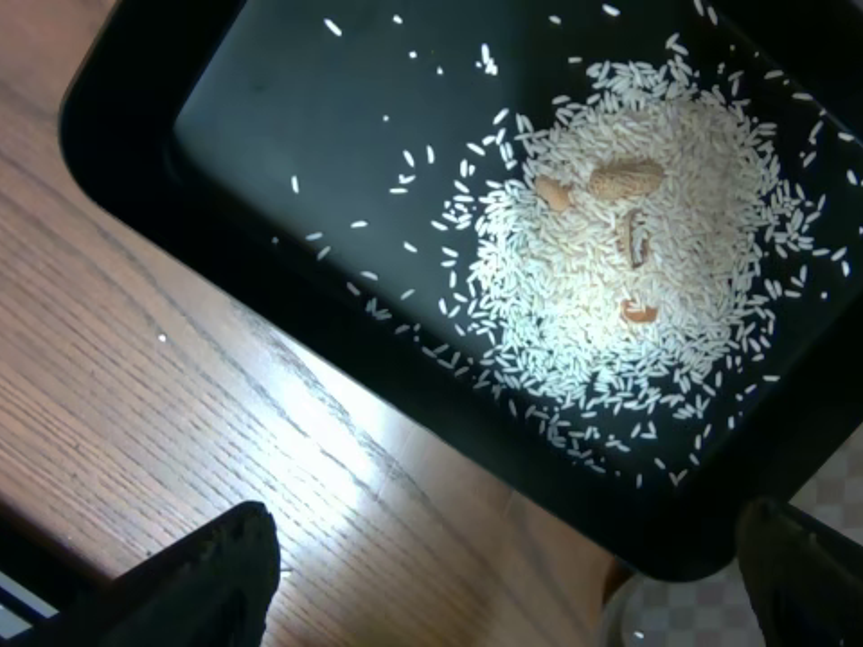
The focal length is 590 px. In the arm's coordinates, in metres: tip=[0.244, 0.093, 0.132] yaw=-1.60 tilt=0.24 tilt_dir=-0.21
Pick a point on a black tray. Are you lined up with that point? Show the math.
Black tray: pixel (186, 151)
Going straight down, the gripper lands at: (486, 333)
Offset right in the picture ≈ -0.112 m
Offset up in the picture ≈ 0.069 m
Picture right, in the arm's axes = (cos(yaw), sin(yaw)) = (cos(-1.60), sin(-1.60)) = (-0.029, -1.000)
Picture up, in the arm's axes = (-sin(yaw), cos(yaw)) = (1.000, -0.029)
Move = offset right × picture right + offset up × picture up = -0.112 × (-0.029, -1.000) + 0.069 × (1.000, -0.029) = (0.072, 0.110) m
New position = tip + move = (0.244, 0.093) + (0.072, 0.110) = (0.316, 0.203) m
Distance to move = √(0.072² + 0.110²) = 0.131 m
Lined up (within 0.02 m)? 0.131 ≥ 0.02, so no
